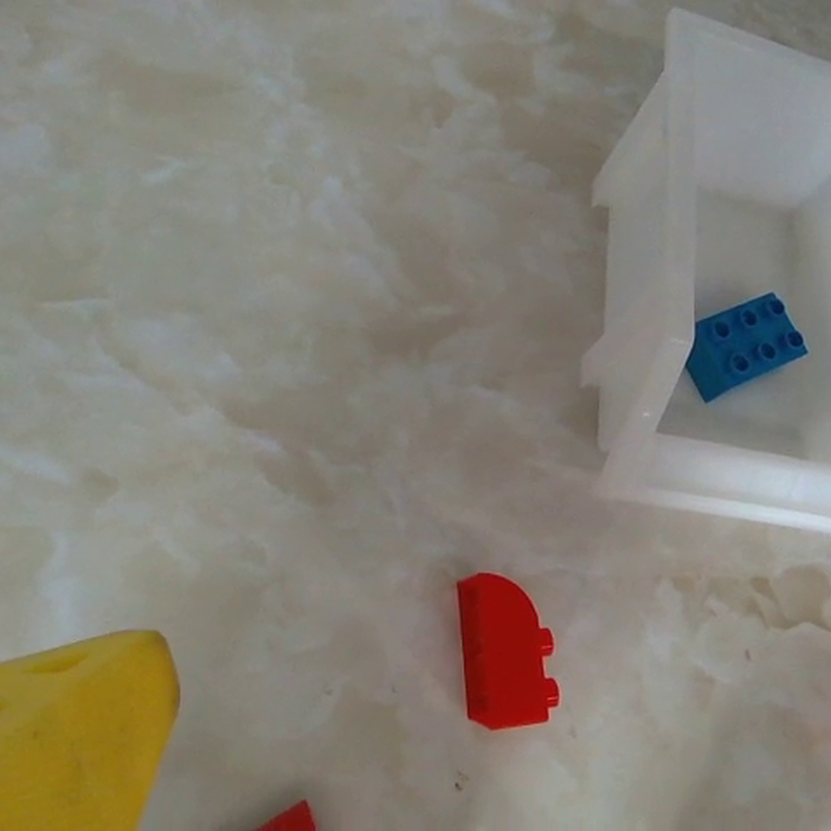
With zero at the image's left edge, would a horizontal ruler reading at the blue lego located at [752, 338] exceed one at the red lego located at [506, 644]?
Answer:
yes
With x increasing toward the image's left edge, which of the red lego located at [506, 644] or the blue lego located at [752, 338] has the larger x?
Answer:
the red lego
